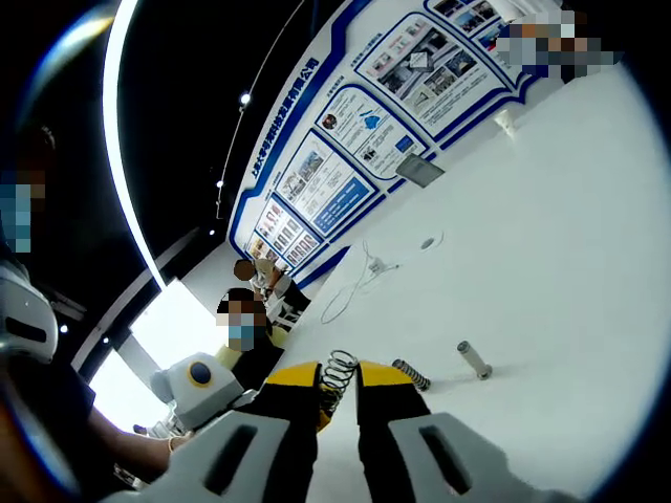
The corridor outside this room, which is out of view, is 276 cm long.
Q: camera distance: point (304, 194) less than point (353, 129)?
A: Nope
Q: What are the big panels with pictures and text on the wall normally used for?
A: They are normally used to display information to people passing by or visiting.
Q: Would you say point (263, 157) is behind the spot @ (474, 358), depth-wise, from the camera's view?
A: Yep
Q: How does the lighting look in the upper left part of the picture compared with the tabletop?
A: Much darker, with bright strip lights
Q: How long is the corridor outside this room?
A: The corridor outside this room is 276 cm long.
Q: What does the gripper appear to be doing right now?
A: It seems to be picking up or holding a coiled spring above the table.
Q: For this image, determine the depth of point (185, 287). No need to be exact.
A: 3.8 m
